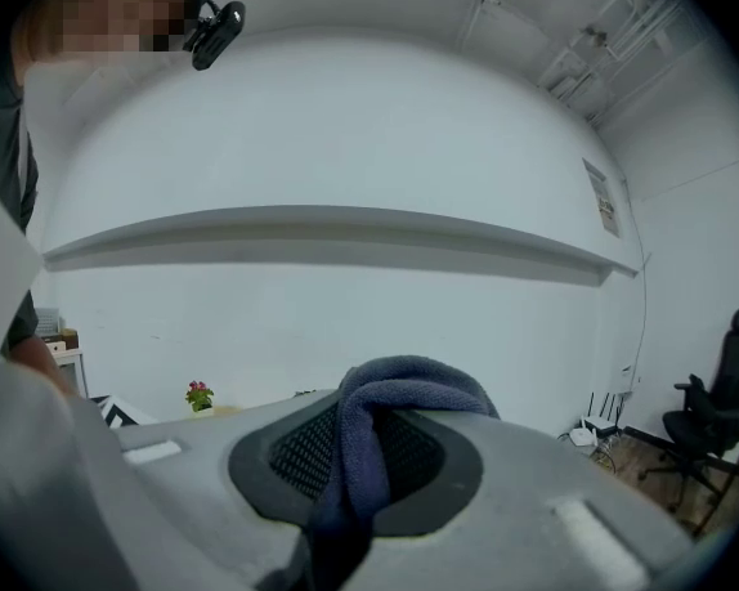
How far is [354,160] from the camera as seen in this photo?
587 mm

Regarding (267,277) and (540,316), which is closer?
(267,277)

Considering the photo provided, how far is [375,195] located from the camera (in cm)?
58.4

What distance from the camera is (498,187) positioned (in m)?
0.64

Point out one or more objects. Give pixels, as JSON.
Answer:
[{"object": "cloth", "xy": [371, 446]}]

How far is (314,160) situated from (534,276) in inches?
43.40

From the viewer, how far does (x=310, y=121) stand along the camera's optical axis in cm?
58.4

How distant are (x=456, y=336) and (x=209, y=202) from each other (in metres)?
1.07

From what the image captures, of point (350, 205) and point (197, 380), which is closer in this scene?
point (350, 205)

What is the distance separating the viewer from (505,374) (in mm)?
768

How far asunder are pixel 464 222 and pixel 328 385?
0.78 meters

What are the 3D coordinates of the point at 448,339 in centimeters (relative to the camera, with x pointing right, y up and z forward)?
(32.1, -17.7, 74.8)

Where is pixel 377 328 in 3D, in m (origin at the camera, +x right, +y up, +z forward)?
(0.032, -0.126, 0.723)

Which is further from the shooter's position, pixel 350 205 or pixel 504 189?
pixel 504 189

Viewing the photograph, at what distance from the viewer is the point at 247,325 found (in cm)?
67.7

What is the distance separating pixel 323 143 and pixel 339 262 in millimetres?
442

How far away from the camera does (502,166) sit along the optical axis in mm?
651

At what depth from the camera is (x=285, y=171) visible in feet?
1.84
